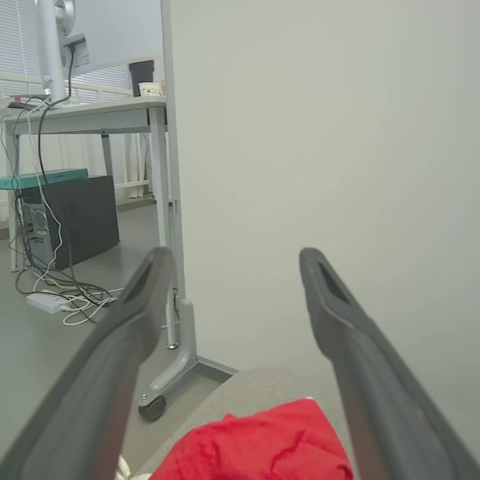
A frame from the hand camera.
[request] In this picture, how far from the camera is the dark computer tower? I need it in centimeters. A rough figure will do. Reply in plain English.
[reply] 187 centimeters, roughly.
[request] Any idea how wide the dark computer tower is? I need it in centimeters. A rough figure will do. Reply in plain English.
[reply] Maybe 51 centimeters.
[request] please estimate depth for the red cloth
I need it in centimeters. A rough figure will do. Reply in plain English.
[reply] About 24 centimeters.
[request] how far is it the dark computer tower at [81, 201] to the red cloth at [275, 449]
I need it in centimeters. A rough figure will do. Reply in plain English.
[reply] Around 192 centimeters.
